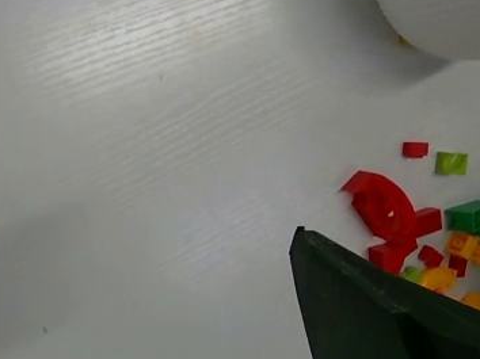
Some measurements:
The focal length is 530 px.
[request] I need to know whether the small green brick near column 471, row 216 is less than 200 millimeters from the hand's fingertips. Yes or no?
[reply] no
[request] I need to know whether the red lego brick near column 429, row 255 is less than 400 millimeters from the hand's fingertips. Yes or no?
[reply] yes
